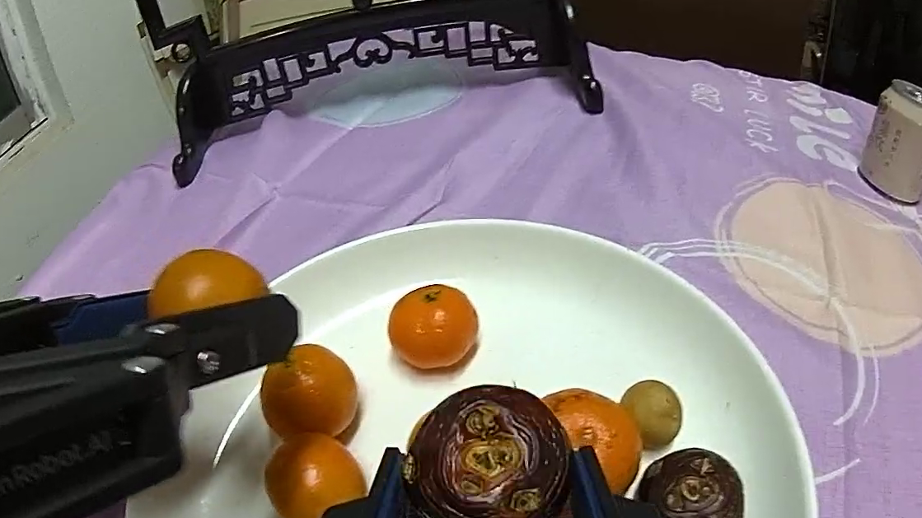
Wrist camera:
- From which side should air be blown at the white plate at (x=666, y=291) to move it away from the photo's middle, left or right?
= left
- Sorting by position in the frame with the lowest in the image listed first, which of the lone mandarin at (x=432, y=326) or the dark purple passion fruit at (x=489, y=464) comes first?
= the dark purple passion fruit
